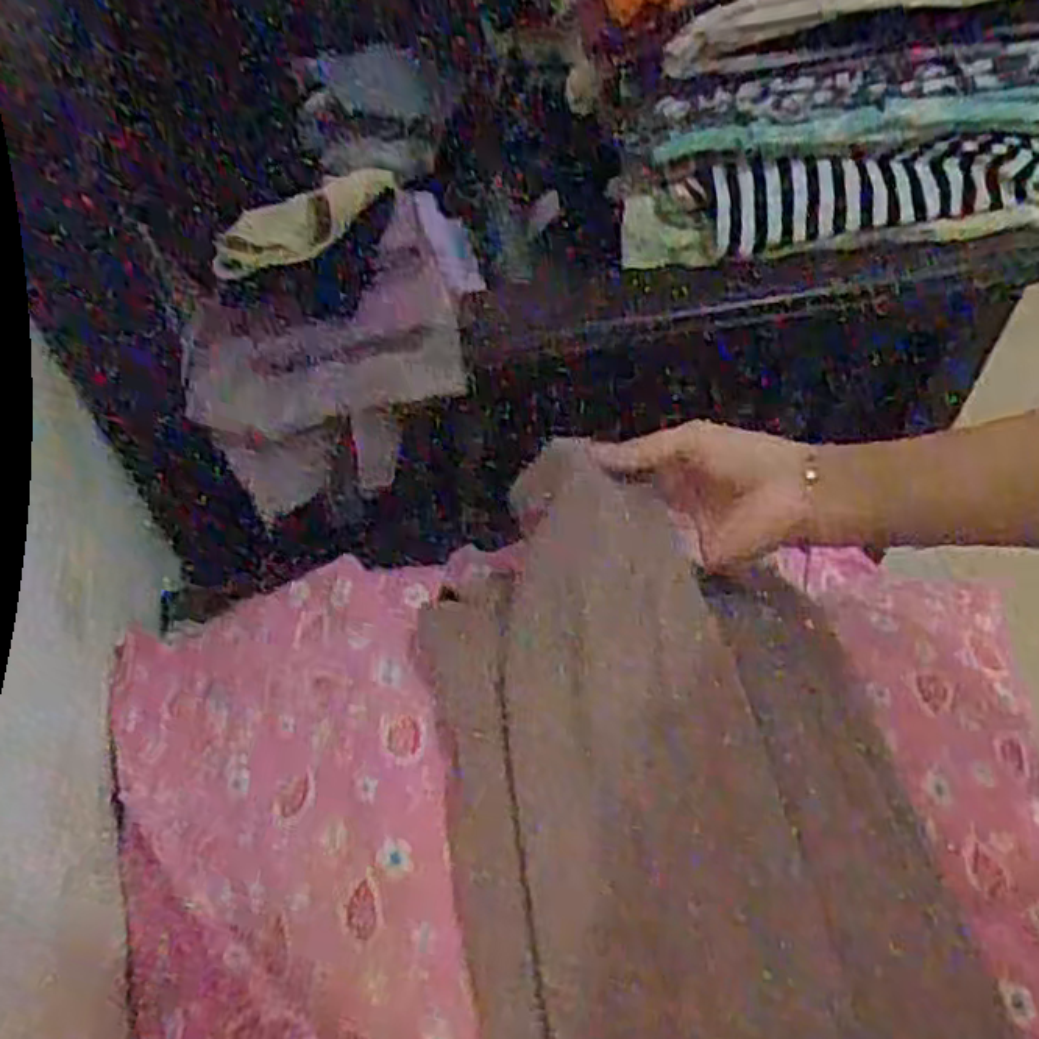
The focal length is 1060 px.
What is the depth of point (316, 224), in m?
0.64
